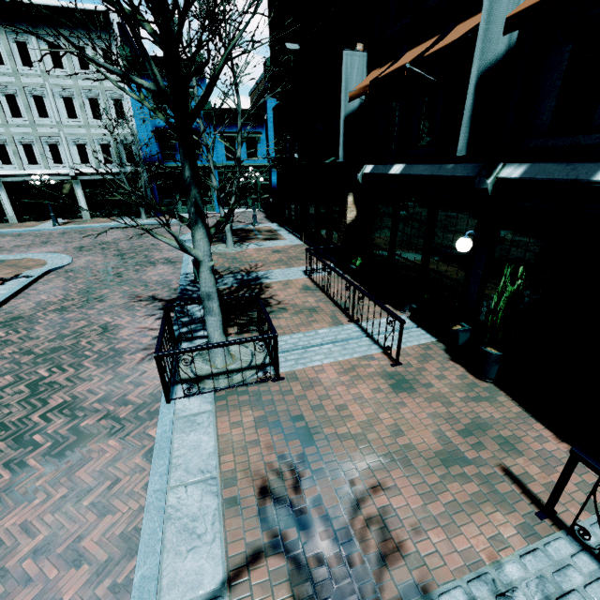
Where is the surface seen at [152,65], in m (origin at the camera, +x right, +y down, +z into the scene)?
(-1.88, -2.99, 3.82)

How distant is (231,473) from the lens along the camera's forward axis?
406 centimetres

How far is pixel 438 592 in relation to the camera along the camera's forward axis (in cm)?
288

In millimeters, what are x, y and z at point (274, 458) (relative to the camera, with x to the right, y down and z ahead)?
(-365, 2251, 4250)

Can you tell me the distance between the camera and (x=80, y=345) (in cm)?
729

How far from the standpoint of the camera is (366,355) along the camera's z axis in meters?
6.51

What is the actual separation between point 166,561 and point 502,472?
13.9 feet

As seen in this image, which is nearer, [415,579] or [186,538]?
[415,579]

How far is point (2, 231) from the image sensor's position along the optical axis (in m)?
20.3

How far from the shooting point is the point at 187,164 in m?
4.87

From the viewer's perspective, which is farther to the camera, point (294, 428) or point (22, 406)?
point (22, 406)

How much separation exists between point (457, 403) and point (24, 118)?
31083 millimetres

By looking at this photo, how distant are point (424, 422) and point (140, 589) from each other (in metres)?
4.11

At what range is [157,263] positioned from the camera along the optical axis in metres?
13.4

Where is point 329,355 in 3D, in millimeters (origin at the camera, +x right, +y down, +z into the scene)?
(639, 1206, 6488)

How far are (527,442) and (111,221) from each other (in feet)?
90.1

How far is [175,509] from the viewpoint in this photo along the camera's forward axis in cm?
362

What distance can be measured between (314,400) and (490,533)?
2821 mm

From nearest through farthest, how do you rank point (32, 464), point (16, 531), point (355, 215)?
point (16, 531) < point (32, 464) < point (355, 215)

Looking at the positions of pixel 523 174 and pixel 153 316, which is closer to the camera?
pixel 523 174

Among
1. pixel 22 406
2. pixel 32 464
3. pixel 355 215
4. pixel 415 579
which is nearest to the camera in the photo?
pixel 415 579

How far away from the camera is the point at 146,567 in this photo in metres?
3.09

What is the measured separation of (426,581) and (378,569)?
464 mm
